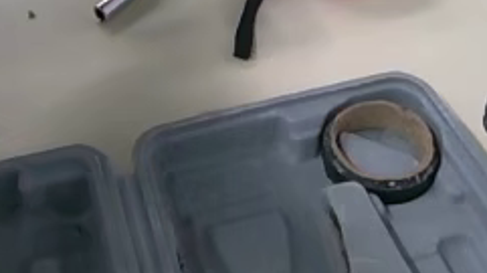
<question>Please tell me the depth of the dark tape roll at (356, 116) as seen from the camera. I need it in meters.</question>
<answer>The depth of the dark tape roll at (356, 116) is 0.31 meters.</answer>
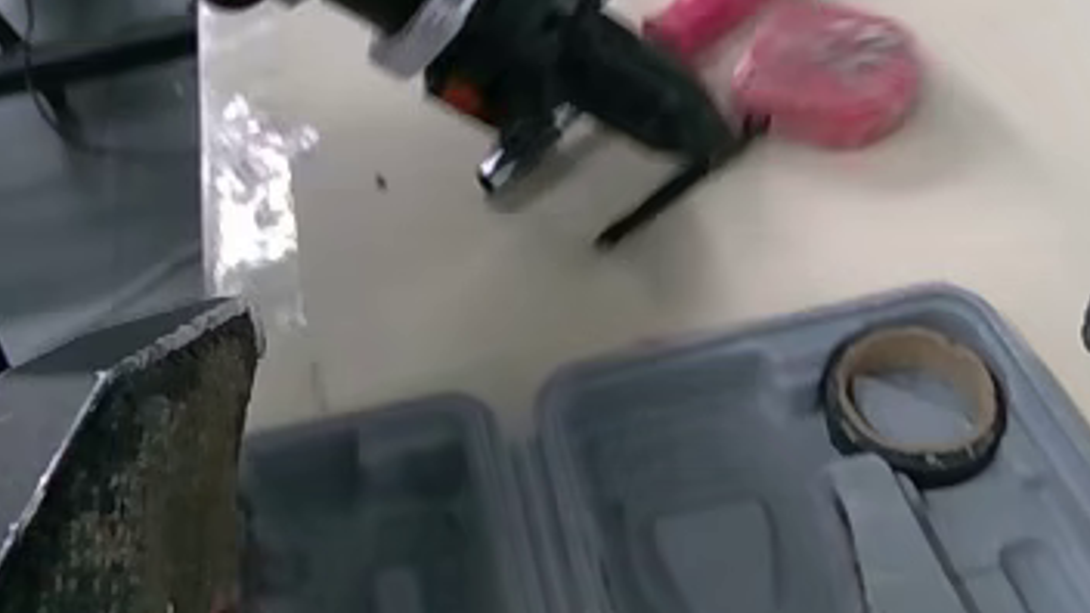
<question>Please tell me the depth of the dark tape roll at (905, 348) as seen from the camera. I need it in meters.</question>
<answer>The depth of the dark tape roll at (905, 348) is 0.31 meters.</answer>
